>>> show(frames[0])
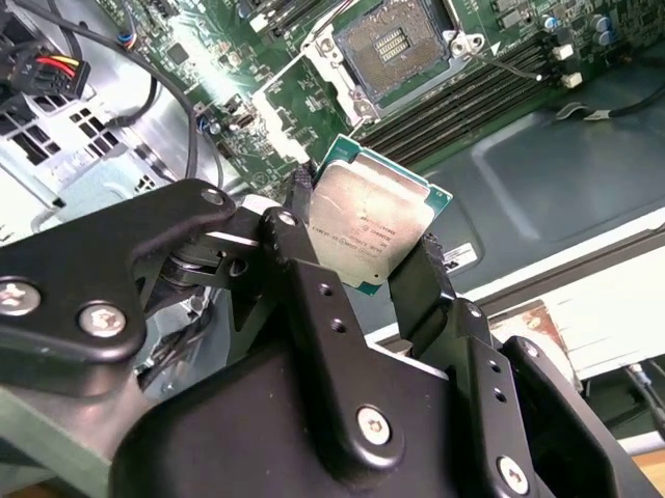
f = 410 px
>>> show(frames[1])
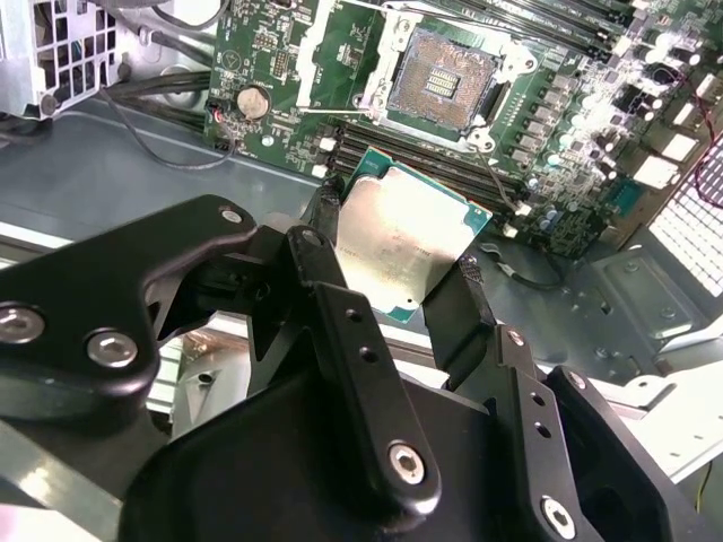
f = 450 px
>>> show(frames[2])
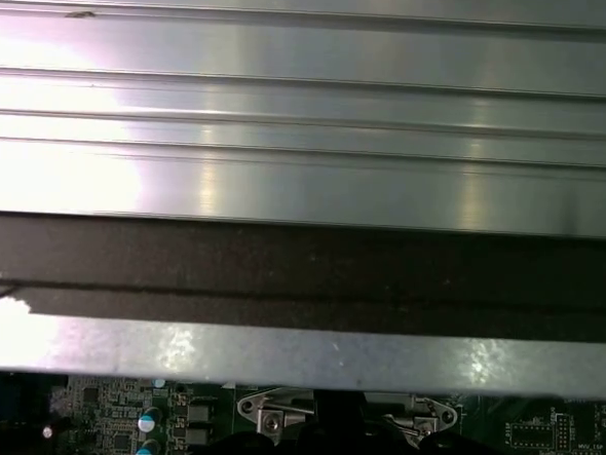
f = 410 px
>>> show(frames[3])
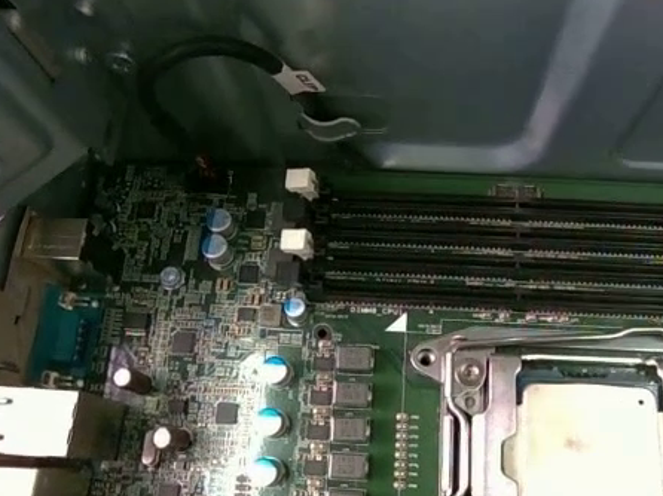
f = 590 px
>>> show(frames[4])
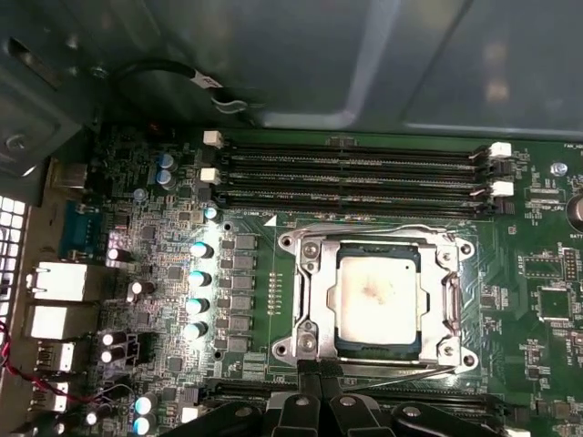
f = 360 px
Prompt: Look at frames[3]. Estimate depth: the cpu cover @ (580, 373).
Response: 166 mm

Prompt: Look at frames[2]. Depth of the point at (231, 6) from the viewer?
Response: 234 mm

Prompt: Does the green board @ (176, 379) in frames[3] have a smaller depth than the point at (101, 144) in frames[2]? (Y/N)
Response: Y

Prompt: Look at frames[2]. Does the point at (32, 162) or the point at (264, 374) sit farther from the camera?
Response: the point at (32, 162)

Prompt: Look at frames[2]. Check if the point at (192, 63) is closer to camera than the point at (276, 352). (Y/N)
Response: N

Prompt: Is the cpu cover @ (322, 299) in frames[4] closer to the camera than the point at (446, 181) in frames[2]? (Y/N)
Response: Y

